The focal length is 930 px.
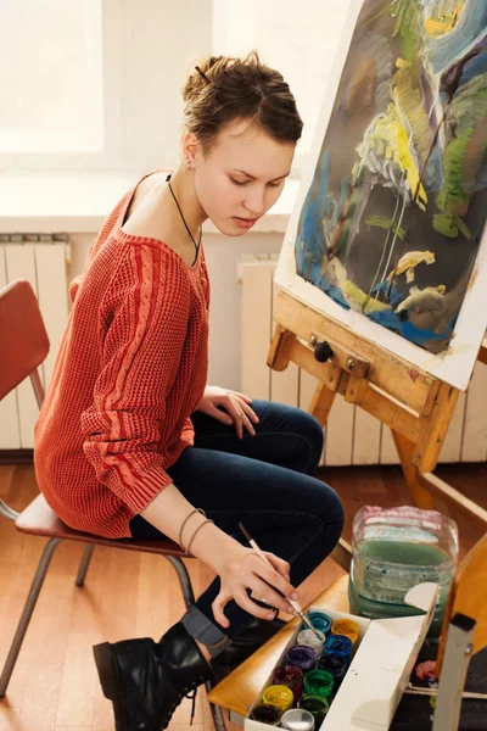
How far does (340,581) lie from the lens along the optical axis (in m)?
1.72

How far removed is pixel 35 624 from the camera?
2.05 metres

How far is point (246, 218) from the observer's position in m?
1.40

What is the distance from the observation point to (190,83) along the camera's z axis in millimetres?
1423

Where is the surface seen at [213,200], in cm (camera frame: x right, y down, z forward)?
(-4, -25, 139)

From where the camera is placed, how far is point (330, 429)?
2.59 meters

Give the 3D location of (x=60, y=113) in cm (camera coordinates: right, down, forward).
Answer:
(-53, -73, 270)

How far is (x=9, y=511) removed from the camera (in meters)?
1.73

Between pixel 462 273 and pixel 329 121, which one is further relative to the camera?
pixel 329 121

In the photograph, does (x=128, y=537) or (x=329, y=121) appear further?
(x=329, y=121)

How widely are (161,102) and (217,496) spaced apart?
145 cm

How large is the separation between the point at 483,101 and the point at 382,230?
1.02 feet

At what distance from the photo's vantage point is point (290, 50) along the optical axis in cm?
263

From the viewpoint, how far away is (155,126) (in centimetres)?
265

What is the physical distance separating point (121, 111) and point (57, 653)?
4.90 ft

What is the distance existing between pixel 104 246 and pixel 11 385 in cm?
46

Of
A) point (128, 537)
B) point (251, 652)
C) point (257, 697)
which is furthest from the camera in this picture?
point (251, 652)

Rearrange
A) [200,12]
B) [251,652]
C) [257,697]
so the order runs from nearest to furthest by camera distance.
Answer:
[257,697], [251,652], [200,12]

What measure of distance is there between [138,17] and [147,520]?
1.61 meters

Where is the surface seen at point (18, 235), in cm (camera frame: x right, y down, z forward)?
(-59, -34, 244)

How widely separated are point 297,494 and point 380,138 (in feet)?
2.38

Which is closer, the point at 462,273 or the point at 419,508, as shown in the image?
the point at 462,273

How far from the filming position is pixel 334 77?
77.4 inches
